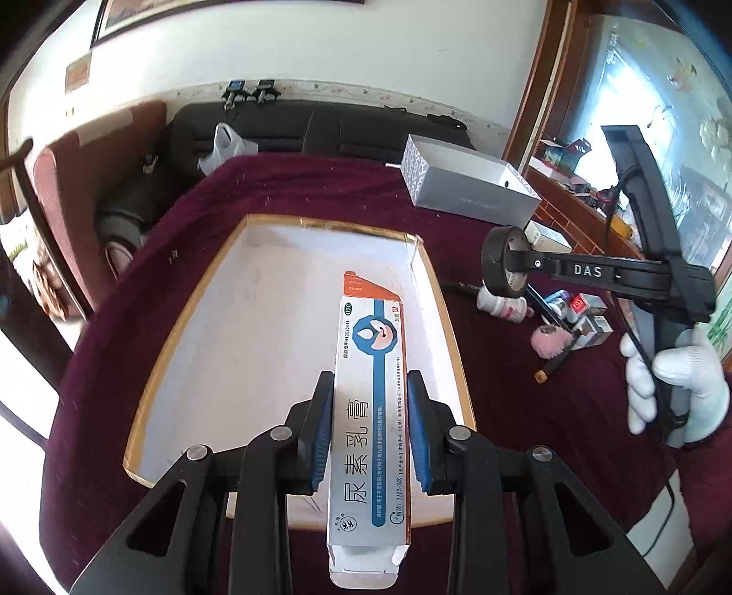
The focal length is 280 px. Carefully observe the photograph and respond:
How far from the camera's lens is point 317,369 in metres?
0.233

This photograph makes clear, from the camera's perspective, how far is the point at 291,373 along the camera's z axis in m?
0.226

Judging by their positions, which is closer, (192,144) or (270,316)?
(270,316)

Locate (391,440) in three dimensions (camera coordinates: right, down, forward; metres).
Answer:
(0.009, 0.047, 0.094)

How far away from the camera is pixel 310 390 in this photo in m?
0.218

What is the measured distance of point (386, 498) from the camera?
81 millimetres

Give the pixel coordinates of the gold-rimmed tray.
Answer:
[446, 330]

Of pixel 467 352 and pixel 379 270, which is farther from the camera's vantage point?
pixel 379 270

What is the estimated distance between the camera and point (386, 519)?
0.076 m

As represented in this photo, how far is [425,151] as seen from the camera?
59.2 centimetres

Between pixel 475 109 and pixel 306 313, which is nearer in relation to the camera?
pixel 306 313

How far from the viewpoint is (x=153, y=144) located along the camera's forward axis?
1001 mm

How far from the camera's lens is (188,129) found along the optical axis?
41.25 inches

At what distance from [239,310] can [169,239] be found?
18.4 cm

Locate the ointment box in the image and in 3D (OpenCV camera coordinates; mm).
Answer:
[369,408], at (1, 36, 101)

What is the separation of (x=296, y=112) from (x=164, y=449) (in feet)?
5.103

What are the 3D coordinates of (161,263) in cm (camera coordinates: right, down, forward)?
(-26.0, -6.0, 28.3)

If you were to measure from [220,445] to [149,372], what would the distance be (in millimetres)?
98

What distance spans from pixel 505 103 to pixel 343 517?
2.194 metres
